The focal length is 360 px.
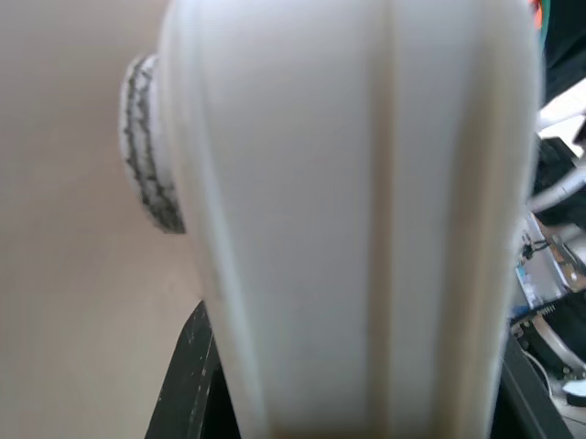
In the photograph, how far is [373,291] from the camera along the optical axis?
0.199 ft

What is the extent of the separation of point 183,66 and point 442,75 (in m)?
0.04

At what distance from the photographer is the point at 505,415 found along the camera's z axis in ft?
0.21

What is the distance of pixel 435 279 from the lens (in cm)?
6.0

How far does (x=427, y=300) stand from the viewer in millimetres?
61

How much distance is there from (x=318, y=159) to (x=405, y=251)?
0.068ft

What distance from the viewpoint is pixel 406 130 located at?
5.4 cm

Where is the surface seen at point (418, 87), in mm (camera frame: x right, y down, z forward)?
(18, -19, 52)

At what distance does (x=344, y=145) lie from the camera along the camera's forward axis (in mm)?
54

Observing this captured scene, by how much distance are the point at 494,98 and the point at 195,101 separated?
44 mm

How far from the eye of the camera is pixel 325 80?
5.2 cm

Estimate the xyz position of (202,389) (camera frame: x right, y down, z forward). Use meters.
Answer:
(-0.015, 0.028, 0.060)

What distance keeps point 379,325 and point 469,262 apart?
0.02 metres

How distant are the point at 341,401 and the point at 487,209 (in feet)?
0.13

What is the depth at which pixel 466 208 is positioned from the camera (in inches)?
2.26

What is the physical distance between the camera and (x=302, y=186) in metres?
0.06

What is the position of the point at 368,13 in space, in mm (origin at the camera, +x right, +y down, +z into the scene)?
(11, -29, 50)

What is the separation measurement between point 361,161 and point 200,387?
4.6cm
